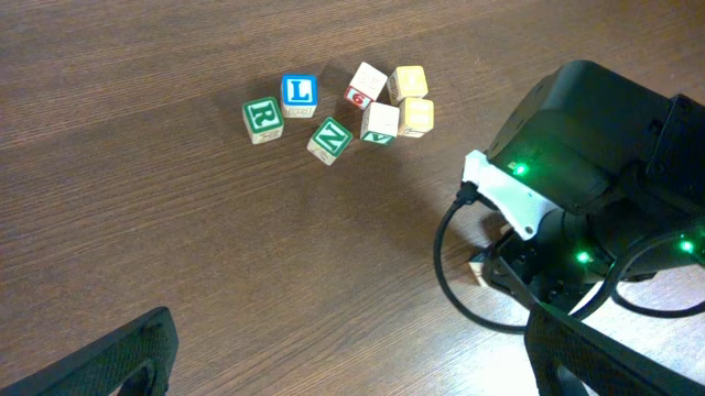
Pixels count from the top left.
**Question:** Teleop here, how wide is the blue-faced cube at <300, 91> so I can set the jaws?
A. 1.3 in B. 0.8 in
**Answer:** A

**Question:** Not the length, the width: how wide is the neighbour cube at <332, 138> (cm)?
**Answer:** 2.9 cm

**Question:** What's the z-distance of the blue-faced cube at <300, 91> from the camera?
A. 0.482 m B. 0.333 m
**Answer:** B

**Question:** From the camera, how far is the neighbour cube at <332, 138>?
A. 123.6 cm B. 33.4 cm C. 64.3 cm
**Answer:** B

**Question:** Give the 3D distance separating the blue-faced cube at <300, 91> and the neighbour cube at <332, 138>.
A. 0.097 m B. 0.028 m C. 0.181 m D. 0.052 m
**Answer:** D

